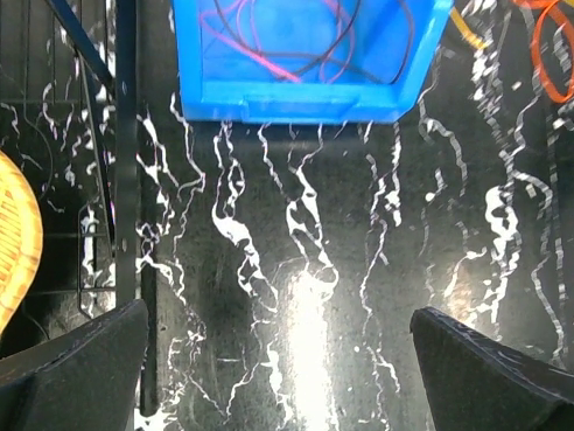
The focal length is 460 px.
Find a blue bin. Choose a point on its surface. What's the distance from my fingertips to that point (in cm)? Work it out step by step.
Where the fingertips would meet: pixel (282, 315), depth ≈ 14.9 cm
Blue bin: pixel (275, 19), depth ≈ 34.2 cm
Forward = object depth − fingertip depth = 34.2 − 14.9 = 19.3 cm
Right of the fingertips ≈ -0.8 cm
Down from the fingertips ≈ -19.9 cm
Straight-line distance = √(forward² + right² + down²) = √(19.3² + (-0.8)² + (-19.9)²) = 27.7 cm
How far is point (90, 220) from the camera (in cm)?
31.7
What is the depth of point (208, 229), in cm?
33.0
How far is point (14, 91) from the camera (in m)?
0.313
